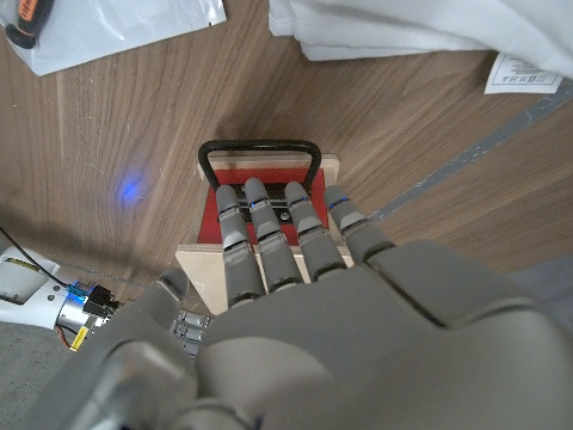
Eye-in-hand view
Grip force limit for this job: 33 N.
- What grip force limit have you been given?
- 33 N
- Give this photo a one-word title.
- Reaching
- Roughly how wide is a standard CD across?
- A standard CD is about 12 centimetres across.
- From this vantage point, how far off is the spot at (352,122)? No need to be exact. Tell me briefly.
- The depth is 25 cm.
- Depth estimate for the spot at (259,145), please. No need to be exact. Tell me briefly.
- It's 21 cm away.
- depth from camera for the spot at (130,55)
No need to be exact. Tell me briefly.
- 20 cm, roughly.
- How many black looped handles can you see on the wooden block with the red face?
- There is one black looped handle on it.
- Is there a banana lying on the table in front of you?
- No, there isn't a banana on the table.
